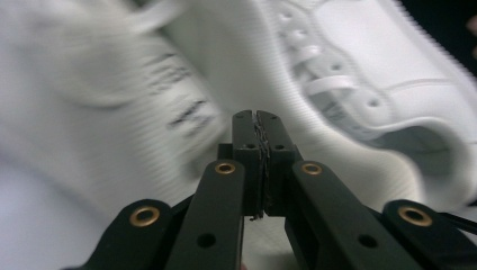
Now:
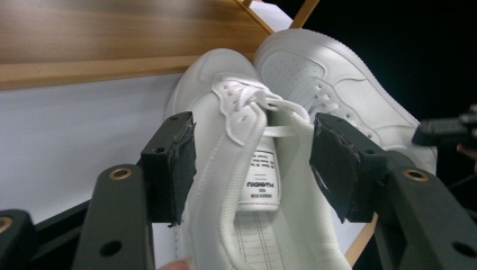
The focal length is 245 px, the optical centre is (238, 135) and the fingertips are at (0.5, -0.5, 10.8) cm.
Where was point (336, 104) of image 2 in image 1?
[317, 46]
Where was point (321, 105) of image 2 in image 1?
[289, 49]
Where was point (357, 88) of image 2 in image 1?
[355, 14]
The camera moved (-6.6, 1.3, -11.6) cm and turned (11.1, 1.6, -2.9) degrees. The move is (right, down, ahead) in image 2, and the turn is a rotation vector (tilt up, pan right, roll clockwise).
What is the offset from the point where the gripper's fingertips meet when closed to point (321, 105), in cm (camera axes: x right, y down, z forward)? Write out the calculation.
In image 1: (289, 49)
Lens distortion: small
Without the rotation = (289, 49) rotated by (-11.1, -1.6, 2.9) degrees = (283, 102)
Shift in x = 283 - 321 = -38 px
Pixels from centre = 283 - 238 = 45 px
Depth = (focal length * move right - pixels from centre * move ahead) / shift = (245 * (-6.6) - 45 * (-11.6)) / (-38) = (-1617 - (-522)) / (-38) = -1095 / (-38) = 28.8 cm
Right of the camera = (x - centre x) * depth / focal length = (321 - 238) * 28.8 / 245 = 9.8 cm
Down from the camera = (y - centre y) * depth / focal length = (105 - 135) * 28.8 / 245 = -3.5 cm
Offset = (right, down, depth) - fingertips = (9.8, -3.5, 28.8) - (0.5, -0.5, 10.8) = (9.3, -3.0, 18.0) cm
If I closed now, would that point be between the fingertips? no
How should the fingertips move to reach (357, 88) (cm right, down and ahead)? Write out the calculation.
In image 1: (355, 14)
Lens distortion: small
Without the rotation = (355, 14) rotated by (-11.1, -1.6, 2.9) degrees = (343, 75)
Shift in x = 343 - 357 = -14 px
Pixels from centre = 343 - 238 = 105 px
Depth = (focal length * move right - pixels from centre * move ahead) / shift = (245 * (-6.6) - 105 * (-11.6)) / (-14) = (-1617 - (-1218)) / (-14) = -399 / (-14) = 28.5 cm
Right of the camera = (x - centre x) * depth / focal length = (357 - 238) * 28.5 / 245 = 13.8 cm
Down from the camera = (y - centre y) * depth / focal length = (88 - 135) * 28.5 / 245 = -5.5 cm
Offset = (right, down, depth) - fingertips = (13.8, -5.5, 28.5) - (0.5, -0.5, 10.8) = (13.3, -5.0, 17.7) cm
If I closed now, would that point be between the fingertips? no
